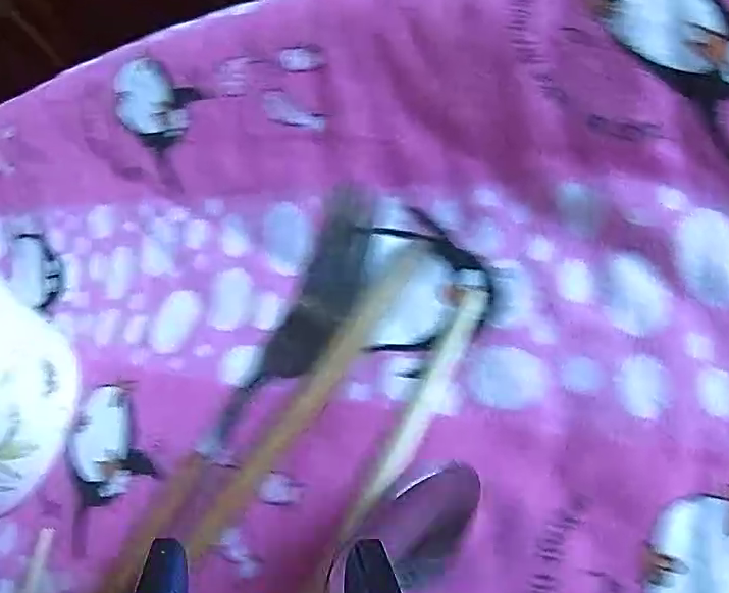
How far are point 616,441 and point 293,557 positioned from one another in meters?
0.08

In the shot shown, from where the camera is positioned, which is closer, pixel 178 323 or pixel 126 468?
pixel 126 468

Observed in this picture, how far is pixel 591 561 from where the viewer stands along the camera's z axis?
11.9cm

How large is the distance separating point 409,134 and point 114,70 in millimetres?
143

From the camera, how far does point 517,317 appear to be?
0.16 m

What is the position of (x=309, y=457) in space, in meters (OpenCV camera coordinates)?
(-0.014, 0.042, 0.162)

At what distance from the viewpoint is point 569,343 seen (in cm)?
14.9

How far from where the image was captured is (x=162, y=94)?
230 mm

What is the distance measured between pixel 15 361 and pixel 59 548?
0.07 meters

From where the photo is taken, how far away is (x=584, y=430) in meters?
0.14

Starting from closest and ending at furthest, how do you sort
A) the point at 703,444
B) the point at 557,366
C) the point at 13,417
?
the point at 703,444, the point at 557,366, the point at 13,417

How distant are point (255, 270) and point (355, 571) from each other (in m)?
0.12

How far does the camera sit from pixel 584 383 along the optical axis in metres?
0.14

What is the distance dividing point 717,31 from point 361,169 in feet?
0.38

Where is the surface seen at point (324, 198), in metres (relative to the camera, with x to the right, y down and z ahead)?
(-0.012, -0.032, 0.201)

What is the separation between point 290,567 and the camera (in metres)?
0.14

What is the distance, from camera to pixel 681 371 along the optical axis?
13.3 centimetres

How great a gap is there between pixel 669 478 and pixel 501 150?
96 millimetres

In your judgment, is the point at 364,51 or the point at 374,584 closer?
the point at 374,584

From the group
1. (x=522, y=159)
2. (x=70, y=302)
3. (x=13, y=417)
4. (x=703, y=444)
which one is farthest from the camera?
(x=70, y=302)

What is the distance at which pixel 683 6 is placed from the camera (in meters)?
0.14

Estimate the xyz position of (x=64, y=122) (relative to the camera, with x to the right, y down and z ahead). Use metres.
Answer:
(-0.136, -0.086, 0.264)

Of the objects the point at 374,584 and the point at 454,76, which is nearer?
the point at 374,584
